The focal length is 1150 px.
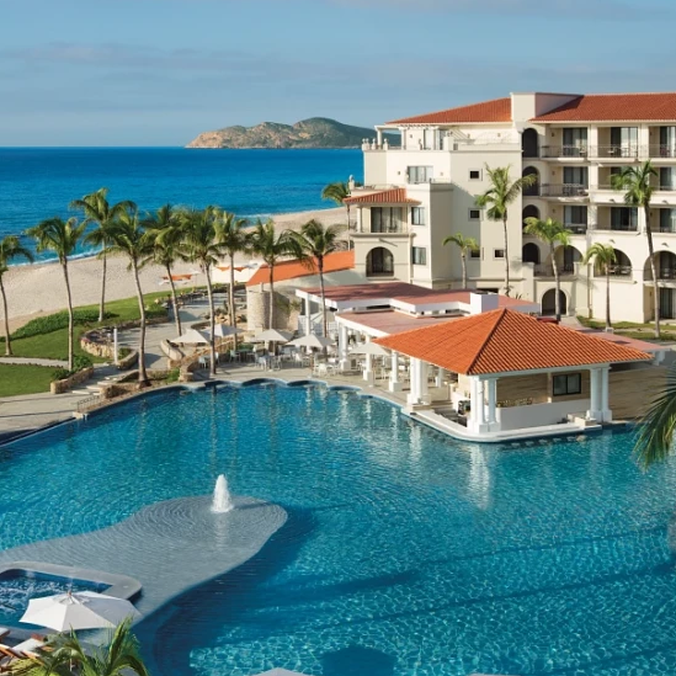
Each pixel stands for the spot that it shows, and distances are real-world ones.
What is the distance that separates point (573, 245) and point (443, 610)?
4118 cm

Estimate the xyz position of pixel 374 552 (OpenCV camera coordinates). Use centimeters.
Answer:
(89, 515, 2759)

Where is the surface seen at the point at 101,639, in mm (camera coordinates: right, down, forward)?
(-4586, 5851, 22230)

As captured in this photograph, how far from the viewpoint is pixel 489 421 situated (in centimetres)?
3845

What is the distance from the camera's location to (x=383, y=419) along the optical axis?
41.2 meters

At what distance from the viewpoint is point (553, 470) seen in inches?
1356

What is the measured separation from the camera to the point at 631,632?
22814mm

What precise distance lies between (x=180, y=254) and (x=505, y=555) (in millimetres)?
27907

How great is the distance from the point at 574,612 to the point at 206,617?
7.70 meters

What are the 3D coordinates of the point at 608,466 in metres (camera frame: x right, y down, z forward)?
(8.17, 3.86, 34.65)

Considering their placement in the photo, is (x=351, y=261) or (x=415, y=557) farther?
(x=351, y=261)

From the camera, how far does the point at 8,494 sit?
33193 millimetres

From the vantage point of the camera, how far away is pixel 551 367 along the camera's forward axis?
126ft

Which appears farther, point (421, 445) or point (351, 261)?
point (351, 261)

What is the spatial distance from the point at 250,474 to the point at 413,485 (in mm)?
4987

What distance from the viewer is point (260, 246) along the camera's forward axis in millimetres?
52434

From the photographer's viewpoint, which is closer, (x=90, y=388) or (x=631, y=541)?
(x=631, y=541)

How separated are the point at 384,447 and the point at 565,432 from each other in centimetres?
625

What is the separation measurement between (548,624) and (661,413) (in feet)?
16.8

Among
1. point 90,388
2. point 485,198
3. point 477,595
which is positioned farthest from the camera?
point 485,198

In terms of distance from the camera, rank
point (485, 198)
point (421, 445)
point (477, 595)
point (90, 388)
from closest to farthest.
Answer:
point (477, 595), point (421, 445), point (90, 388), point (485, 198)

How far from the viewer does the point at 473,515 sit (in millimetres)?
30244

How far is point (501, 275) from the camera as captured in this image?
6327cm
